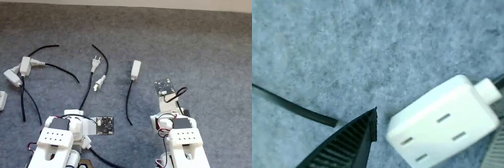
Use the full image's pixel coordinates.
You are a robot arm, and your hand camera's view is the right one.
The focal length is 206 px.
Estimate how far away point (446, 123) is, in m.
0.096
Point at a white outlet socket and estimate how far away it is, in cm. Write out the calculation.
Position in the image: (442, 123)
Endpoints: (427, 92), (464, 148)
Size in the image = √((464 - 427)² + (148 - 92)²) = 67 px
Actual size ≈ 3.2 cm
Depth = focal length × actual size / size in the image = 206 × 3.2 / 67 = 9.8 cm
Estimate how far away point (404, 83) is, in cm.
10.9
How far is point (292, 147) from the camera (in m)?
0.156
